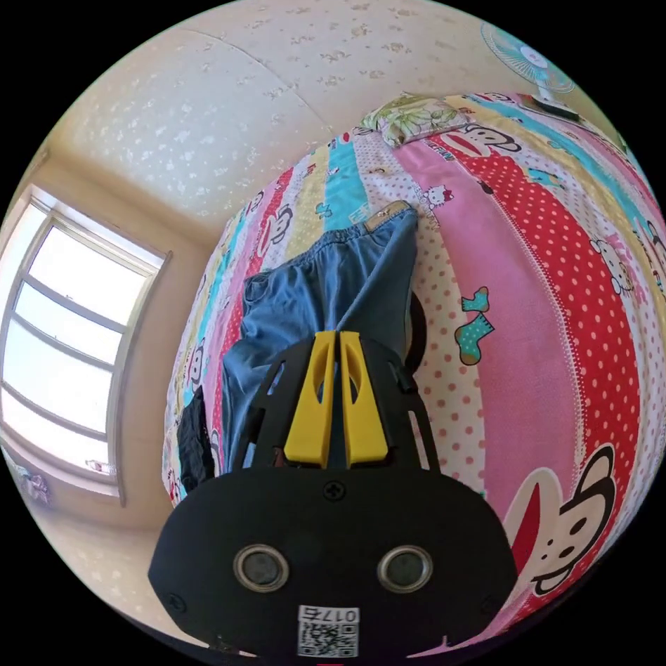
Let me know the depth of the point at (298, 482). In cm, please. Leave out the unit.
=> 4.5
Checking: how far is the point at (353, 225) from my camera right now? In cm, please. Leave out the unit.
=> 37.0
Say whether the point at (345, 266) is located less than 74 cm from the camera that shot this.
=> Yes
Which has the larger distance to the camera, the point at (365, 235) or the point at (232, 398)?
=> point at (232, 398)
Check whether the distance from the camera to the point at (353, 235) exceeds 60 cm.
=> No
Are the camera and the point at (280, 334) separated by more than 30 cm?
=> Yes
